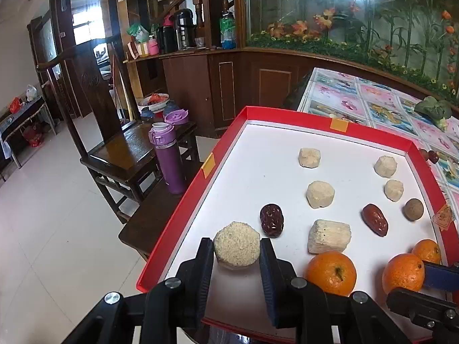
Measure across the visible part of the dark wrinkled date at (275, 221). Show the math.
Real size ≈ 1.8 cm
Opposite edges: (260, 221), (284, 221)
Size in pixels = 284 - 260 = 24 px
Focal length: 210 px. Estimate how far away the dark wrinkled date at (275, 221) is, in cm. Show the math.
Depth = focal length × real size / size in pixels = 210 × 1.8 / 24 = 15.8 cm
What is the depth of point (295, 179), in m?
0.202
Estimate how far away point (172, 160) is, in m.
0.511
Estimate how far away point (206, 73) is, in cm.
127.6
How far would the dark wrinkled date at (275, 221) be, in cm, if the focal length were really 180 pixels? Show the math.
Depth = focal length × real size / size in pixels = 180 × 1.8 / 24 = 13.5 cm
